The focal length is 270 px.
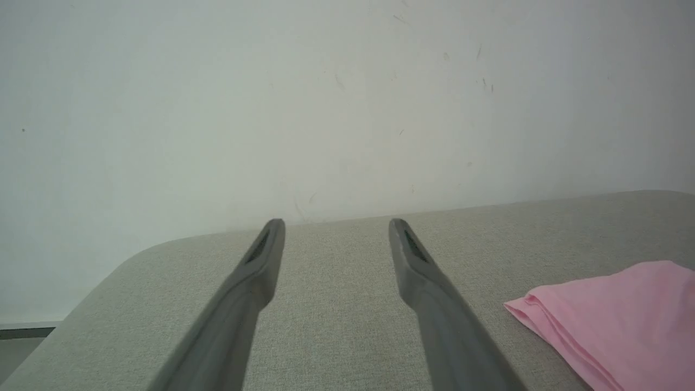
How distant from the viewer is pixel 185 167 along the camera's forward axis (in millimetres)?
559

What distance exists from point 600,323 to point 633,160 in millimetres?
639

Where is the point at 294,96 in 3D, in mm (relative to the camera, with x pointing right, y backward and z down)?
(-102, -520, -178)

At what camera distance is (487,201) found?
61.9 cm

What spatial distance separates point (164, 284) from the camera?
1.147ft

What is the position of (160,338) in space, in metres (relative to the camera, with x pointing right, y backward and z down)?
(-0.193, -0.267, 0.156)

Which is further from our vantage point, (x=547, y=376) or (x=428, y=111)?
(x=428, y=111)

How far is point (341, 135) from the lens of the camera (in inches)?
21.66

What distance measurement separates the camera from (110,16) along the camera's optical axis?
450 mm

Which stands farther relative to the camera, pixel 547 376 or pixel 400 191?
pixel 400 191

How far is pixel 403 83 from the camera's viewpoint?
52.1 centimetres

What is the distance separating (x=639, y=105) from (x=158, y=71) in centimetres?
100.3

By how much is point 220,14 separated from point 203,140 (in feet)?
0.776

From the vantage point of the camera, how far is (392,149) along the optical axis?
0.564m

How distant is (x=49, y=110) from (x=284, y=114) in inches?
18.56

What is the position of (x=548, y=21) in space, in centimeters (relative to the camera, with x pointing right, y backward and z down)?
(38.7, -49.4, -32.0)

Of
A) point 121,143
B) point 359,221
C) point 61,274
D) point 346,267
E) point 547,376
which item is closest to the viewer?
point 547,376

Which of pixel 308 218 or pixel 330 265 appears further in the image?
pixel 308 218

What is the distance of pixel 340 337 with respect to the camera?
23.5cm

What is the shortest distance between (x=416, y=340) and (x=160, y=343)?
251 millimetres

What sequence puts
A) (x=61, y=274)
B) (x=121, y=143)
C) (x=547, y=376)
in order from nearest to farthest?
(x=547, y=376), (x=121, y=143), (x=61, y=274)

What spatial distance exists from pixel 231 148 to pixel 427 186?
0.429m

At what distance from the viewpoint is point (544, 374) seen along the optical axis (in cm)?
18.6
